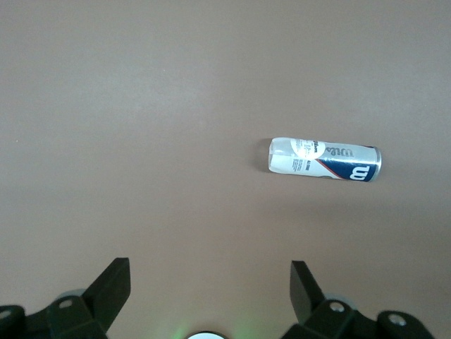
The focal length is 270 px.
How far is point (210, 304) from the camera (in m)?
0.684
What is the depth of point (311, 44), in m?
0.568
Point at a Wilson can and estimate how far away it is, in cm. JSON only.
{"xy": [312, 158], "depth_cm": 53.6}
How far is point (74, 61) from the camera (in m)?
0.594
